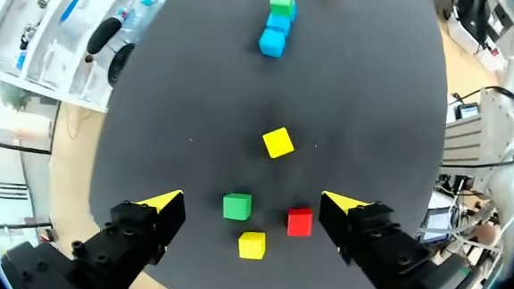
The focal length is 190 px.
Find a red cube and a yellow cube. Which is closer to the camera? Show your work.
Red cube: pixel (299, 215), depth ≈ 20.5 cm
Yellow cube: pixel (277, 139), depth ≈ 22.9 cm
Depths: 20.5 < 22.9
Closer: red cube
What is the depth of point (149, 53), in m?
0.35
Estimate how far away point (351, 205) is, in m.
0.07
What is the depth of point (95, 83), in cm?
105.5
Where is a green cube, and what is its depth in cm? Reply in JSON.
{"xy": [236, 202], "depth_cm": 22.5}
